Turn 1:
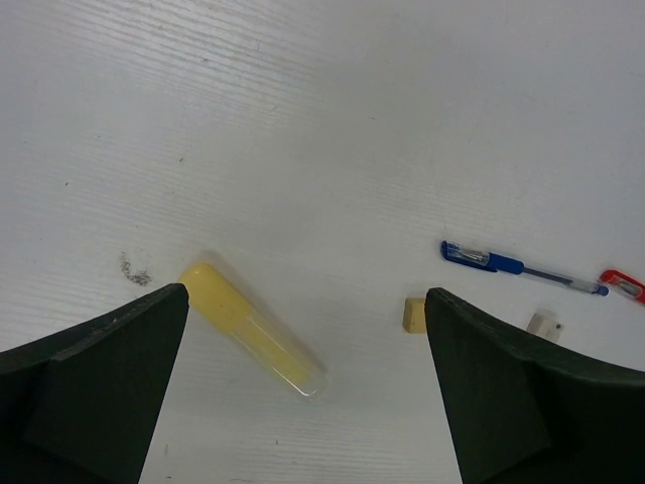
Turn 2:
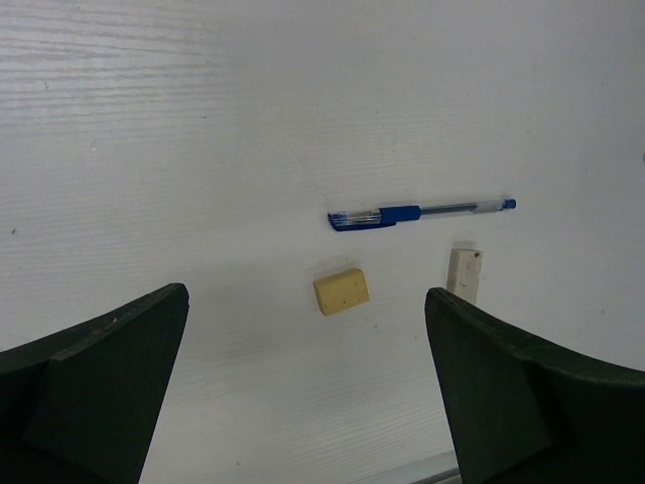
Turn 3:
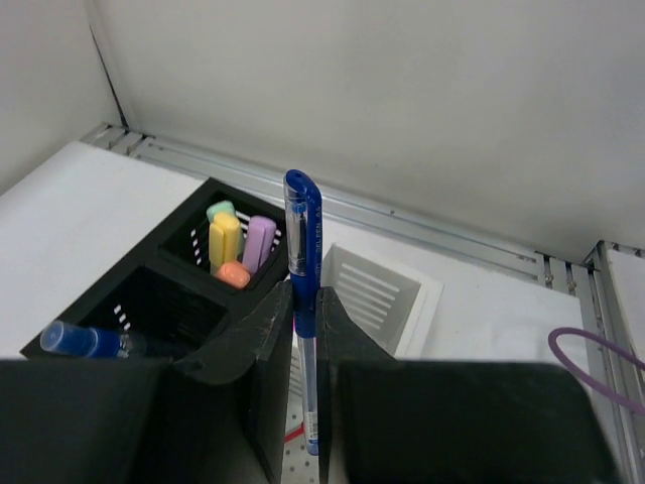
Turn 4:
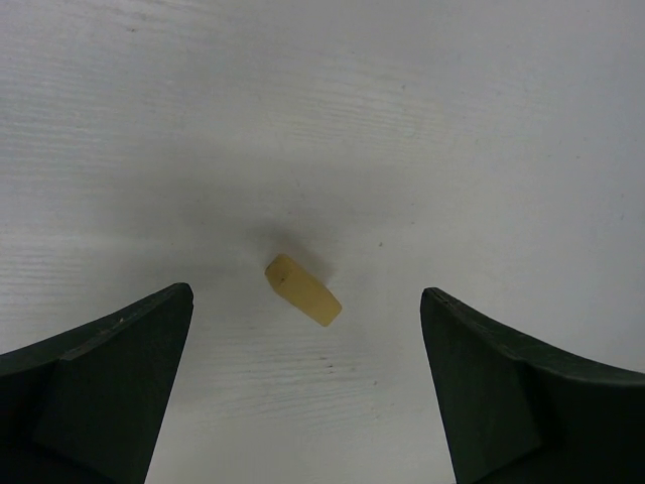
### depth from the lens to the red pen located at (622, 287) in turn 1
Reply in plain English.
303 millimeters, roughly.

